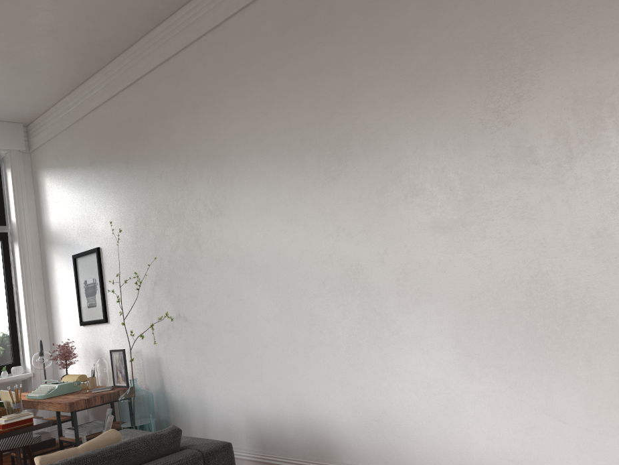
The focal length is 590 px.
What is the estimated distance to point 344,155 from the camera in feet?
12.9

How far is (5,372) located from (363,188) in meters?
5.49

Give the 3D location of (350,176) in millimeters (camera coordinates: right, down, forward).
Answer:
(274, -368, 3909)

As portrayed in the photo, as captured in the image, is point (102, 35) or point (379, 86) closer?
point (379, 86)

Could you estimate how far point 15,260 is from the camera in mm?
7536

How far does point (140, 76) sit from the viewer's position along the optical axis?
5677 millimetres

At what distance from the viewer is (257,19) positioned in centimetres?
451

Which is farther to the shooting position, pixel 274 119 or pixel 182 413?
pixel 182 413

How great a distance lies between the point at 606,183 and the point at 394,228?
126 centimetres

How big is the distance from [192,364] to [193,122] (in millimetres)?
2122

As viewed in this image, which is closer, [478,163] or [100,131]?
[478,163]

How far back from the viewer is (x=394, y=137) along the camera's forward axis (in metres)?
3.65

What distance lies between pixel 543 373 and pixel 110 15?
4427 millimetres

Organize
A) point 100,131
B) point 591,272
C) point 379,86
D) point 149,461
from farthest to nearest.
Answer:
point 100,131 > point 379,86 > point 149,461 > point 591,272

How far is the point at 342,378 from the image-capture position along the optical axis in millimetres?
4021

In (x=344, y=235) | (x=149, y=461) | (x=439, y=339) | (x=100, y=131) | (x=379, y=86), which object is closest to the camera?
(x=149, y=461)

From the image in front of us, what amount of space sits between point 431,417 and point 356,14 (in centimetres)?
257

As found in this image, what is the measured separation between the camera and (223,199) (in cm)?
488

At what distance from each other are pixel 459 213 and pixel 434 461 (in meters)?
1.49

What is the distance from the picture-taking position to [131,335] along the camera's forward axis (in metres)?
5.49

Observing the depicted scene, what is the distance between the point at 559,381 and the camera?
2.98 meters

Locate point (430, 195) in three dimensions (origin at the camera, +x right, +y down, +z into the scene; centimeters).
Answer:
(71, -22, 348)

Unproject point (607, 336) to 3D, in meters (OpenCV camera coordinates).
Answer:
(1.43, 0.50, 2.81)
